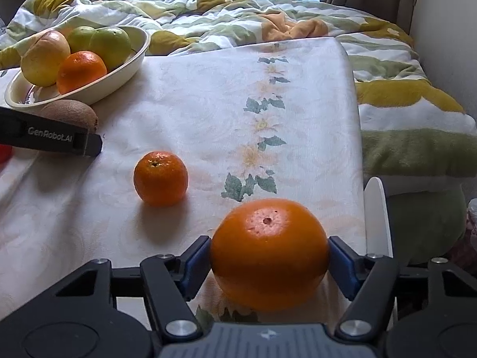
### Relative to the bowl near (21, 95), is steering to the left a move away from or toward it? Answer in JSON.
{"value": "toward"}

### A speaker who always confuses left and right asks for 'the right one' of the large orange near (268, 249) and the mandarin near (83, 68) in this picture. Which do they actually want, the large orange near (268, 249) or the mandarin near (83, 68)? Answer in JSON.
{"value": "the mandarin"}

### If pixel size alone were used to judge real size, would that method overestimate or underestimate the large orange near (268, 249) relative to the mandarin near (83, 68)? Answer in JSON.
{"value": "overestimate"}

